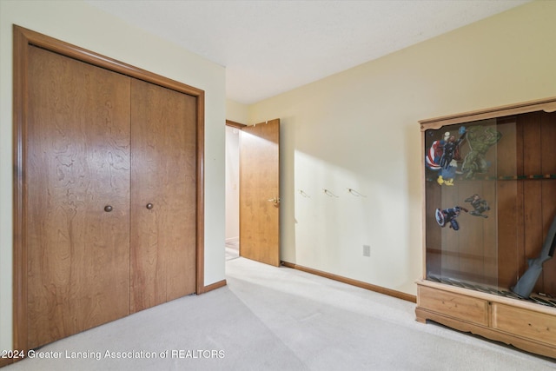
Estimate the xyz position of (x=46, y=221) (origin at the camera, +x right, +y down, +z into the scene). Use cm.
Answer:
(-161, 25, 170)

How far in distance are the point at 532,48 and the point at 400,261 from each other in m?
1.99

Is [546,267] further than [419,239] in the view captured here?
No

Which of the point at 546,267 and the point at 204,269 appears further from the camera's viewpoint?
the point at 204,269

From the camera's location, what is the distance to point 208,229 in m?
2.63

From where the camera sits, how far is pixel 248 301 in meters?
2.35

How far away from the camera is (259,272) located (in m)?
3.21

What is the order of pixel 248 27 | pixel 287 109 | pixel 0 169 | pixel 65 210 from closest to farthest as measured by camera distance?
pixel 0 169 < pixel 65 210 < pixel 248 27 < pixel 287 109

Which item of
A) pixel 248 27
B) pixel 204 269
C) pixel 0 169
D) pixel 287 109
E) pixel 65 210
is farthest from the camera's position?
pixel 287 109

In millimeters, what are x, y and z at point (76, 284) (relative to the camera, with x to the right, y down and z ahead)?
(-1496, 737, 1825)

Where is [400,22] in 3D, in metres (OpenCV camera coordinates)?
(1.02, -1.36, 2.04)

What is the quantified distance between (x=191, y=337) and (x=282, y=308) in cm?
80

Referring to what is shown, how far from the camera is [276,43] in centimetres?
234

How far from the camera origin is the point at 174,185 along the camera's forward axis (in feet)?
7.91

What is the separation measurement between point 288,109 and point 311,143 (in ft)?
2.15

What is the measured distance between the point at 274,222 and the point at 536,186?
104 inches

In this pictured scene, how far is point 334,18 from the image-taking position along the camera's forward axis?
1.99 m

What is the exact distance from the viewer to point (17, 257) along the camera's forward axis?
1.54 m

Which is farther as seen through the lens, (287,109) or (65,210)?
(287,109)

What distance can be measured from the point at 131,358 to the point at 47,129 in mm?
1645

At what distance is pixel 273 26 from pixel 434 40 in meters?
1.48

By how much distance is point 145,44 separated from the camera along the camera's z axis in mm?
2168

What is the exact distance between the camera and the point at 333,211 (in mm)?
2963
